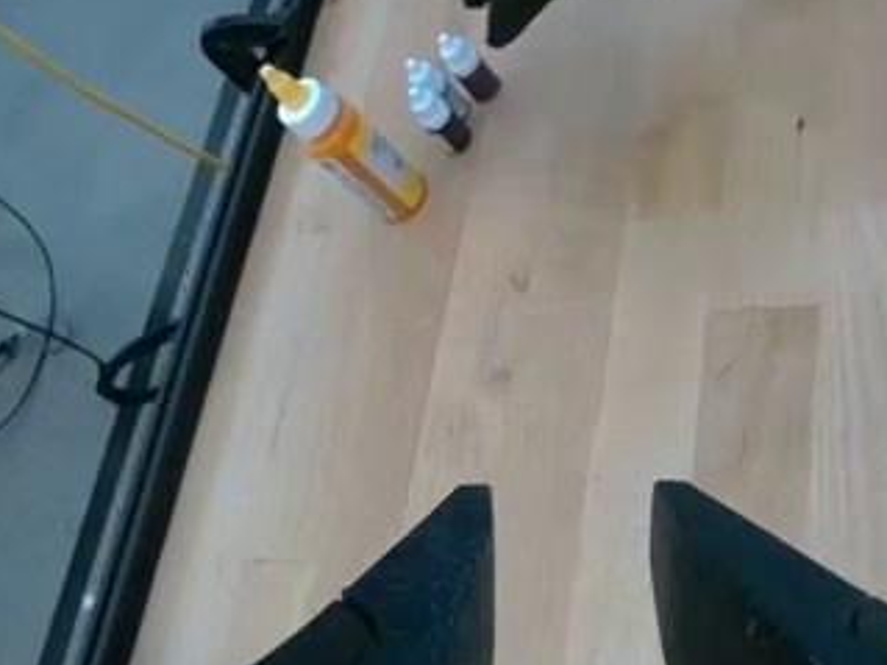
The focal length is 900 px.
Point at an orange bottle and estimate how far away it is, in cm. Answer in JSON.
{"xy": [348, 148], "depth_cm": 46.1}
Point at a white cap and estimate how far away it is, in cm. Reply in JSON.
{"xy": [429, 107], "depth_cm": 48.4}
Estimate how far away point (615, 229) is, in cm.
44.2
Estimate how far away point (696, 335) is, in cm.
40.1
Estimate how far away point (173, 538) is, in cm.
50.5
